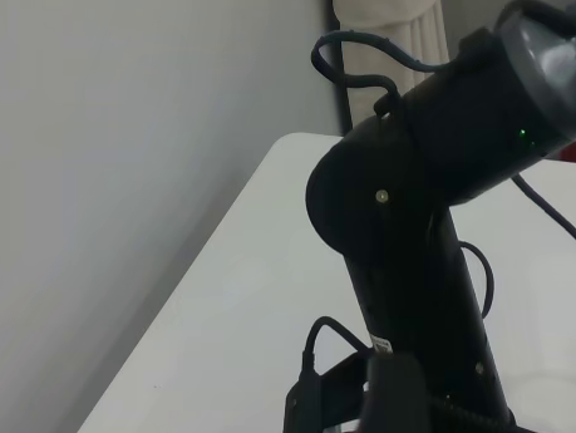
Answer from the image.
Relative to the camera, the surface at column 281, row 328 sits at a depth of 0.738 m.
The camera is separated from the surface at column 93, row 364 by 0.789 m.
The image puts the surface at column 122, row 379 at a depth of 0.741 m.
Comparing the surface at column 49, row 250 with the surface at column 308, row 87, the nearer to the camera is the surface at column 49, row 250.
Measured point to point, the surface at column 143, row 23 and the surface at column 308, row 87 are 0.435 m apart.
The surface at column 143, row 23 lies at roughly 0.778 m from the camera.
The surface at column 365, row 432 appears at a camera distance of 0.100 m.
